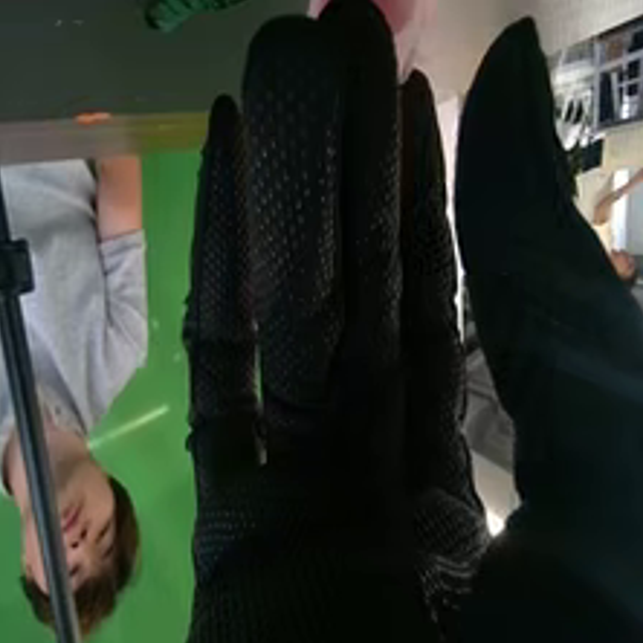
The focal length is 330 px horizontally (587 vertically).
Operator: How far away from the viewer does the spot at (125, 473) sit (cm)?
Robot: 100 cm.
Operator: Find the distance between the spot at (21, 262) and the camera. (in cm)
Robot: 32 cm.
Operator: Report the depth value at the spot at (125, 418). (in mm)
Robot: 984 mm.
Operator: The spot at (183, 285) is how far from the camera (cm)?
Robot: 102 cm.
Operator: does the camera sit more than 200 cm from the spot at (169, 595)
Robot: Nope.
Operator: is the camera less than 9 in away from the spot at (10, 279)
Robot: Nope.
